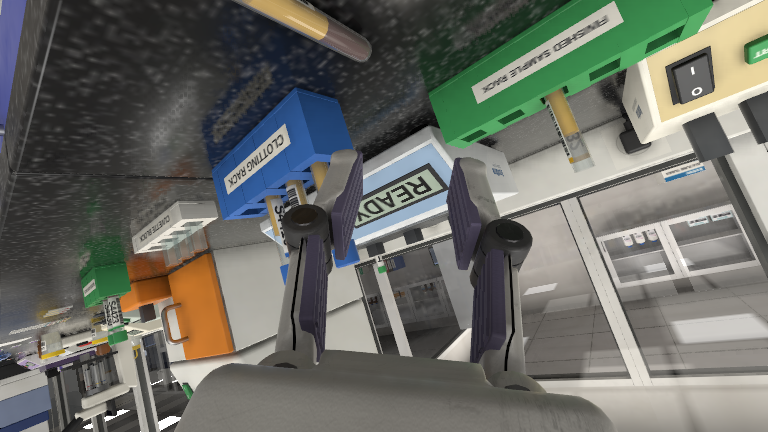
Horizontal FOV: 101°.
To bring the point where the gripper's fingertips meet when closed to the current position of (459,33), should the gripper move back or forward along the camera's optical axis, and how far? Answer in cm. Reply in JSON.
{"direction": "forward", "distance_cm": 5.7}

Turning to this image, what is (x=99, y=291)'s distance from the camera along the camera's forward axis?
44.4 centimetres

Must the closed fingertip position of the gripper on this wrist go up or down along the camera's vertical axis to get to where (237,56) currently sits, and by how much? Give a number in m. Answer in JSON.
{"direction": "up", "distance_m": 0.070}

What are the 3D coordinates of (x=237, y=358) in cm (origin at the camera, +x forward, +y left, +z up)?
(56.5, 26.2, -25.5)

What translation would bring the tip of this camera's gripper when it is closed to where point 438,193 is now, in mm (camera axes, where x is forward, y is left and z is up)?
(206, -50, 15)

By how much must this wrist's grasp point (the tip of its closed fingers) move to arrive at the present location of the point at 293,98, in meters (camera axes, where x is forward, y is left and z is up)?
(0.059, 0.065, 0.063)

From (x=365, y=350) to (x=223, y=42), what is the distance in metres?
0.778

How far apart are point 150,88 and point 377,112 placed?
153 mm

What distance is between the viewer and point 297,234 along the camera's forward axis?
99 millimetres

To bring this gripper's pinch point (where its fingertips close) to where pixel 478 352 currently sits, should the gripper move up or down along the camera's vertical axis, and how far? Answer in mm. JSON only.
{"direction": "down", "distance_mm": 45}

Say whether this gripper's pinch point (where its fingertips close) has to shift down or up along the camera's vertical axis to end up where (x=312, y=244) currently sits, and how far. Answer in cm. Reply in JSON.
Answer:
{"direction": "down", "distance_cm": 1.8}

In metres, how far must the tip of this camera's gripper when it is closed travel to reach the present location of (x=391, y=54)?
0.106

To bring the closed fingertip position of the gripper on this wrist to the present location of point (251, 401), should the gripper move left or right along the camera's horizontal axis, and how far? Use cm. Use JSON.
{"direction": "left", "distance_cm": 3.0}

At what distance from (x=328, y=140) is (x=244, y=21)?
0.251 feet

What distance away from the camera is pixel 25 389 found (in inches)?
91.67

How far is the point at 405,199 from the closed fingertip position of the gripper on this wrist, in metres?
0.222

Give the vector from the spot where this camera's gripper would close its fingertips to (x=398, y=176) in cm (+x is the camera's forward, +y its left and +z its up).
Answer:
(20.1, -0.6, 3.3)

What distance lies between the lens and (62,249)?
0.343m

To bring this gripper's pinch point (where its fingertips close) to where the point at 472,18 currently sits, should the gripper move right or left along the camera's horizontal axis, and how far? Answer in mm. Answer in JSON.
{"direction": "right", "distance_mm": 42}

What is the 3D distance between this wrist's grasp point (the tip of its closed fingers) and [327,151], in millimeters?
80
